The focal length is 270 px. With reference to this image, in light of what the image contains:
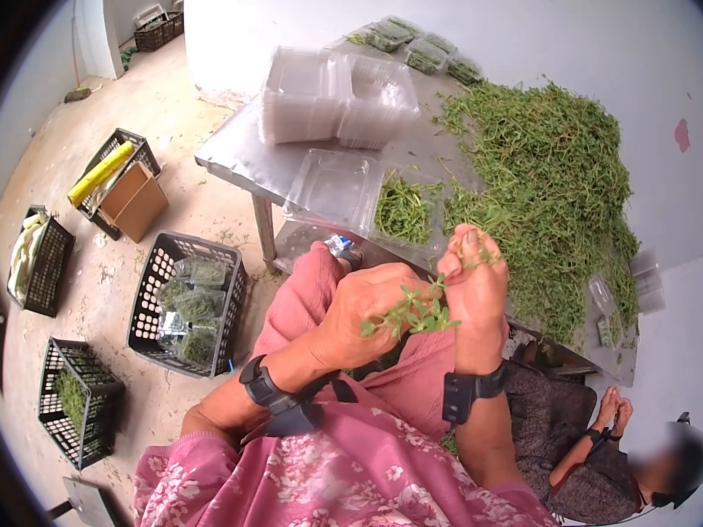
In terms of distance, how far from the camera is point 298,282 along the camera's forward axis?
50.4cm

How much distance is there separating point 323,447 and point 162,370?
3.518 ft

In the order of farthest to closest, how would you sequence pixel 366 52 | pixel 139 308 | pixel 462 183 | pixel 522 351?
pixel 522 351
pixel 139 308
pixel 366 52
pixel 462 183

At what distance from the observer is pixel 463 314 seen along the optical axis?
10.80 inches

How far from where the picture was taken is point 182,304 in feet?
2.69

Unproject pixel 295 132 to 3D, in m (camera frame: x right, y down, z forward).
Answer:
(-0.090, -0.201, 0.377)

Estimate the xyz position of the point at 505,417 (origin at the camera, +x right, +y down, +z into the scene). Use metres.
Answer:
(0.197, 0.203, 0.269)

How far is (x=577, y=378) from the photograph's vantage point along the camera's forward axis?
1095 mm

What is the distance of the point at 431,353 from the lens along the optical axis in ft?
1.30

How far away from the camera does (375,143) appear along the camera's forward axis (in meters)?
0.43

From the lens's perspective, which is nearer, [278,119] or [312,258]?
[278,119]

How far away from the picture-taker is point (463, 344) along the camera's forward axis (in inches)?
11.03

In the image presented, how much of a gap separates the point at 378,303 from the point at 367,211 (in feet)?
0.65

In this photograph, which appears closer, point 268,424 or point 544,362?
point 268,424

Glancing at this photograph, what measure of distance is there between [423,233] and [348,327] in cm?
22.8

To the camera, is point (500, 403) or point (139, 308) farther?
point (139, 308)

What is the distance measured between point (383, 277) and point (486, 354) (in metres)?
0.16

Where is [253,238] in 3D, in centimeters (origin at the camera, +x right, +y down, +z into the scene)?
(-44.5, -11.2, 115.8)

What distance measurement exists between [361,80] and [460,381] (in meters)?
0.48

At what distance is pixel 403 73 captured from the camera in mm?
373

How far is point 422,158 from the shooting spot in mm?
481

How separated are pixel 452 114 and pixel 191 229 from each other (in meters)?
1.16

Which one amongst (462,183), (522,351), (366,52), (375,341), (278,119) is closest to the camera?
(375,341)
